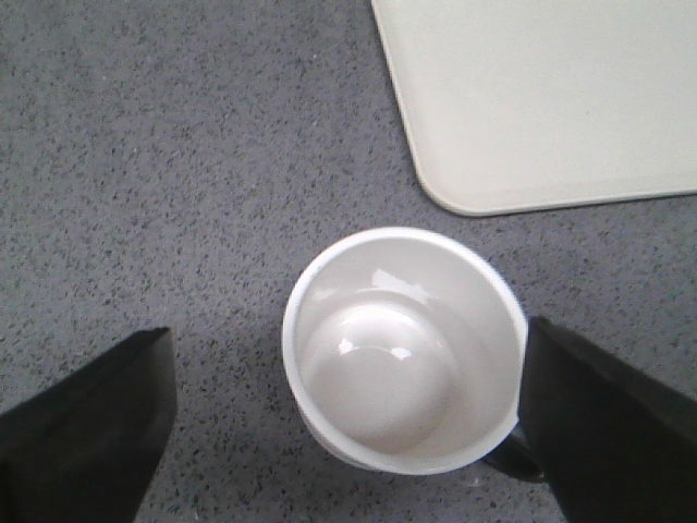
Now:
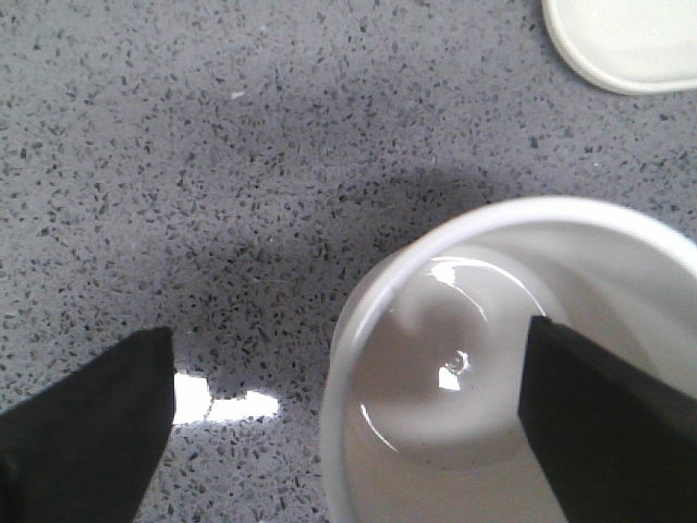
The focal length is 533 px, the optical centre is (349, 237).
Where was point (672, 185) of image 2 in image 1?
[510, 269]
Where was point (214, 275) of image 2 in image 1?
[216, 329]
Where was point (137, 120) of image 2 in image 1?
[174, 237]
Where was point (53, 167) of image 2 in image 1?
[118, 265]
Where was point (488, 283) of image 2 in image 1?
[398, 330]
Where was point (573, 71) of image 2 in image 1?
[438, 205]
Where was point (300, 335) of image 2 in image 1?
[273, 367]
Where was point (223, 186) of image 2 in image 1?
[225, 274]
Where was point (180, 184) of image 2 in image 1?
[198, 274]
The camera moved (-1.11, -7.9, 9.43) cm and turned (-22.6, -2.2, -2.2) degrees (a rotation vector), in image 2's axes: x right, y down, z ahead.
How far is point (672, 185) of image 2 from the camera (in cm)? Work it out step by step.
In image 1: (510, 269)
Lens distortion: small
With the camera's turn undone = (510, 269) rotated by (22.6, 2.2, 2.2) degrees = (545, 58)
Disparity in x = 545 - 672 = -127 px
Pixels from centre = 545 - 349 = 196 px
Depth = (focal length × move right - pixels from centre × move ahead) / disparity = (533 × (-1.11) - 196 × 9.43) / (-127) = (-591.63 - 1848.28) / (-127) = -2439.91 / (-127) = 19.2 cm
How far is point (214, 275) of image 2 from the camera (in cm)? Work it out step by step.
In image 1: (216, 329)
Lens distortion: small
With the camera's turn undone = (216, 329) rotated by (22.6, 2.2, 2.2) degrees = (237, 111)
Disparity in y = 111 - 275 = -164 px
Pixels from centre = 111 - 237 = -126 px
Depth = (focal length × move down - pixels from centre × move ahead) / disparity = (533 × (-7.9) - (-126) × 9.43) / (-164) = (-4210.7 - (-1188.18)) / (-164) = -3022.52 / (-164) = 18.4 cm
